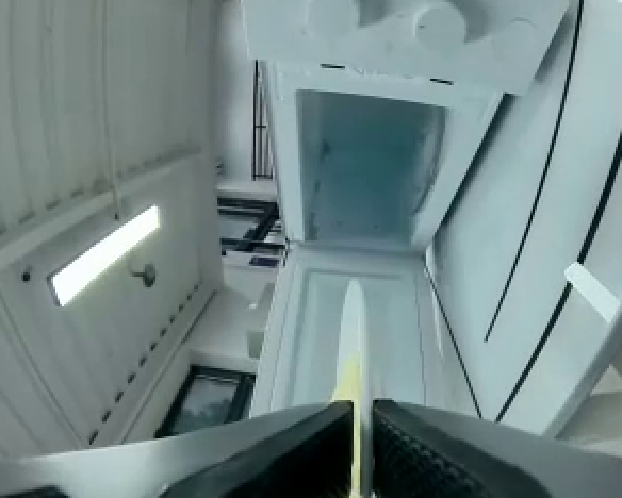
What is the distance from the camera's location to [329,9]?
19.0cm

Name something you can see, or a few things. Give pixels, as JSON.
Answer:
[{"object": "microwave", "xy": [388, 164]}]

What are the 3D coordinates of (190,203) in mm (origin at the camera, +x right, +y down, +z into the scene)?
(-1544, -580, 4012)

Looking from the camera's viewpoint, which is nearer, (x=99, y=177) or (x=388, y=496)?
(x=388, y=496)

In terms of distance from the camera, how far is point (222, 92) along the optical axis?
3.90 meters

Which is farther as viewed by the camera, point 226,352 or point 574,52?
point 226,352

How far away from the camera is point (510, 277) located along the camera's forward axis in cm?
26.0

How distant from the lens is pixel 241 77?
378.9 cm

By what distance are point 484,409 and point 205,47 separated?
4.13 metres

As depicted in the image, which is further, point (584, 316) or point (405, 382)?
point (405, 382)

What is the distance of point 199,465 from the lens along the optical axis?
65mm

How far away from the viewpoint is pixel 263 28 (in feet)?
0.71

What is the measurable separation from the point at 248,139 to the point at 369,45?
4.28 metres

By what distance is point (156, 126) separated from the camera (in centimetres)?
307.2

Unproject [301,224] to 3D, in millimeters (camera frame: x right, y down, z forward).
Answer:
(-15, -36, 476)

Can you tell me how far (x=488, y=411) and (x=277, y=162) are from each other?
0.36 meters

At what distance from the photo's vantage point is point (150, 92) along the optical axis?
2842 millimetres

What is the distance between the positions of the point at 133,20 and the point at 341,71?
10.423ft
